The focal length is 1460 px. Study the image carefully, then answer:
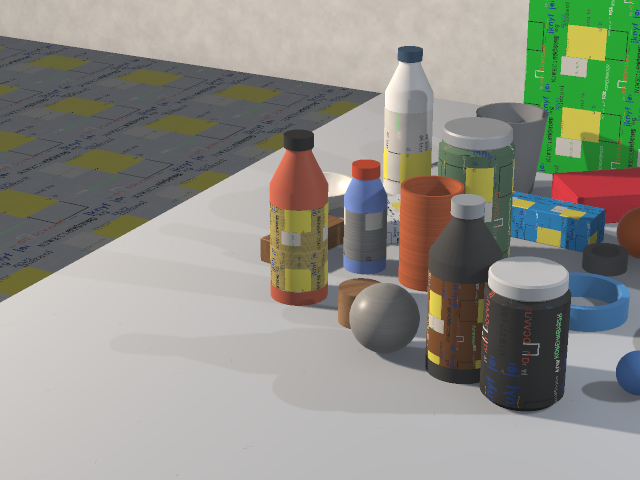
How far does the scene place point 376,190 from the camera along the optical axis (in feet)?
5.03

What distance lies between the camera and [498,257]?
4.264 feet

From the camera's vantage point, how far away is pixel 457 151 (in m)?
1.53

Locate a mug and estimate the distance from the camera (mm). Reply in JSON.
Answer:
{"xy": [422, 224], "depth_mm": 1493}

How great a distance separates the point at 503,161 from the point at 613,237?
0.685 feet

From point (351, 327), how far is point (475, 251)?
15.6 centimetres

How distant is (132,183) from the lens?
366.5 centimetres

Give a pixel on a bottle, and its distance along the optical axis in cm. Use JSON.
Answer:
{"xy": [299, 224], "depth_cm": 145.2}

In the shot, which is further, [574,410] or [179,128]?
[179,128]

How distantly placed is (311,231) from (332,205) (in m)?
0.26

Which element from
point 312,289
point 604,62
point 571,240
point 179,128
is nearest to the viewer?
point 312,289

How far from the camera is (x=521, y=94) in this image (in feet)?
13.78

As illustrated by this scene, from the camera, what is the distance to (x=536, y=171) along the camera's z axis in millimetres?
1790

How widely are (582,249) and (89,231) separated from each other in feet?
6.33

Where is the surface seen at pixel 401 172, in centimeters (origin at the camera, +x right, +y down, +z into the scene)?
(9.9, -8.2, 177.3)

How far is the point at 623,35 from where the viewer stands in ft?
5.76

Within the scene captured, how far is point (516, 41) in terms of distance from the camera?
4152 mm

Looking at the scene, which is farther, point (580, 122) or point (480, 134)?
point (580, 122)

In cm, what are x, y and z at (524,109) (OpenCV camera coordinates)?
(25.3, -16.1, 180.5)
